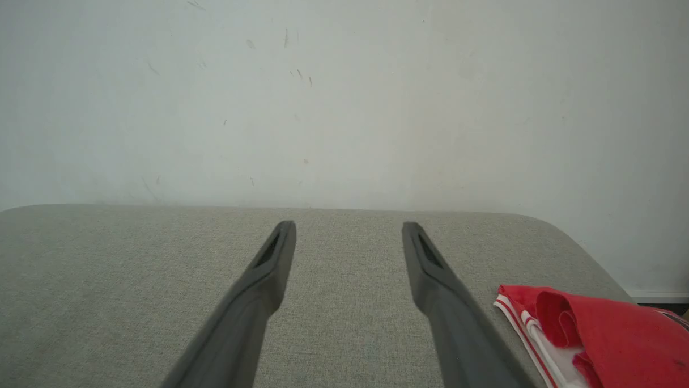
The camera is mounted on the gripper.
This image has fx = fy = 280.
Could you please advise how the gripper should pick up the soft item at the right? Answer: Gently pinch a raised fold
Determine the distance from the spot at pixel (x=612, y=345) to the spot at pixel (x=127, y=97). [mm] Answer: About 787 millimetres apart.
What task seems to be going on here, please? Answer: Possibly handling or folding fabric
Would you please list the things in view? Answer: Red and white cloth, grey fabric-like surface, pale wall, gripper fingers
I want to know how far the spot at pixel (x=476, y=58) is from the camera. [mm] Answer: Close to 444 millimetres.
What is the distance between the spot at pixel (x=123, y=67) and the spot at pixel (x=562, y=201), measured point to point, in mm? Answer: Around 896 millimetres, point to point.
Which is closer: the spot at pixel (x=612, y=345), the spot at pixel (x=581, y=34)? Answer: Pretty sure it's the spot at pixel (x=612, y=345).
